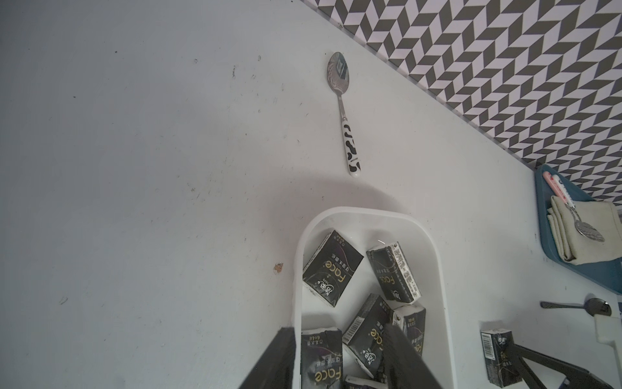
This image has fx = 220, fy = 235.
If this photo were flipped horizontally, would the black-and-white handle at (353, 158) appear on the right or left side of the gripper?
Left
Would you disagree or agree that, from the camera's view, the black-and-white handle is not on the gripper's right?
Disagree
